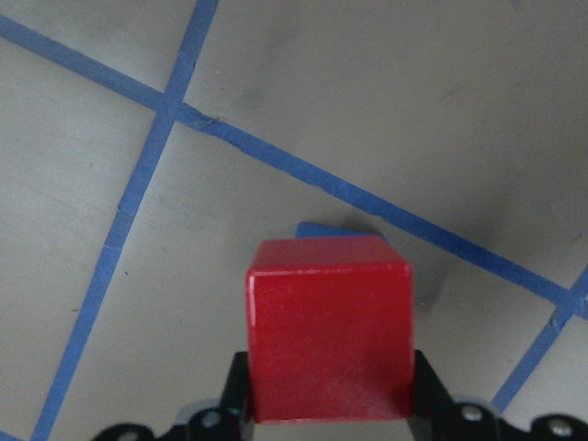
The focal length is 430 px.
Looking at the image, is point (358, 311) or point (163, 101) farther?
point (163, 101)

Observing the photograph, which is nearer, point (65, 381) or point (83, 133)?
point (83, 133)

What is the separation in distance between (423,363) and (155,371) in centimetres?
17.5

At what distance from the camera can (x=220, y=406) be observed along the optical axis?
11.8 cm

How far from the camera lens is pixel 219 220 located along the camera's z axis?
23.0cm

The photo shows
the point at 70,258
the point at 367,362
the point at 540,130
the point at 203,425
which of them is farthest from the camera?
the point at 70,258

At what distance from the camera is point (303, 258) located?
0.138m

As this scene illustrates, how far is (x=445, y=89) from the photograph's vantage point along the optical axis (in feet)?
0.682

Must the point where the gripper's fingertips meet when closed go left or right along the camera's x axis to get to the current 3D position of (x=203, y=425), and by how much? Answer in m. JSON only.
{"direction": "left", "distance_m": 0.035}

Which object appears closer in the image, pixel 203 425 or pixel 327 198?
pixel 203 425

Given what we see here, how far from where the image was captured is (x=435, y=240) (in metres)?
0.227

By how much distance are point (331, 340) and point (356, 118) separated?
4.89 inches

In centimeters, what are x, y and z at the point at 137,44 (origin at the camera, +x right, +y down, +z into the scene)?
(-7.8, -8.7, 21.0)

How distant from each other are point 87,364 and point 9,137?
137mm

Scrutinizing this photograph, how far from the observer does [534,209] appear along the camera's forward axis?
0.220m

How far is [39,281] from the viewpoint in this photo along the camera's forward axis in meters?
0.244

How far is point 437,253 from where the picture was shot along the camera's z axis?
0.749 ft

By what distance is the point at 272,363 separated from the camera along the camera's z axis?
0.419 ft

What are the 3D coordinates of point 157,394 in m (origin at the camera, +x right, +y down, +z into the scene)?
(-0.084, 0.106, 0.259)

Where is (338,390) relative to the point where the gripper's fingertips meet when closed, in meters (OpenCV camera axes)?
(0.001, -0.006, -0.031)

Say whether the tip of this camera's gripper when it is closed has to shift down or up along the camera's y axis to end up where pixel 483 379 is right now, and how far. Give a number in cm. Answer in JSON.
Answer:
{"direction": "down", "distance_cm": 3.4}

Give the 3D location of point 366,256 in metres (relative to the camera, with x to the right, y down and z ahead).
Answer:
(0.022, 0.011, 0.135)

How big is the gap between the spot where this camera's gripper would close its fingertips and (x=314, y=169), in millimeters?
104

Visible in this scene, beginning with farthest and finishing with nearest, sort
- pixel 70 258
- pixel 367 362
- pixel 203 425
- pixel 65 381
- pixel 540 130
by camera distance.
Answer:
pixel 65 381
pixel 70 258
pixel 540 130
pixel 367 362
pixel 203 425

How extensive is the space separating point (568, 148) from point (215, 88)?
178 millimetres

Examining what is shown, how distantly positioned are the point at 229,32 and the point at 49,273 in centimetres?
16.6

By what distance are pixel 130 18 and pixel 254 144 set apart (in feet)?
0.277
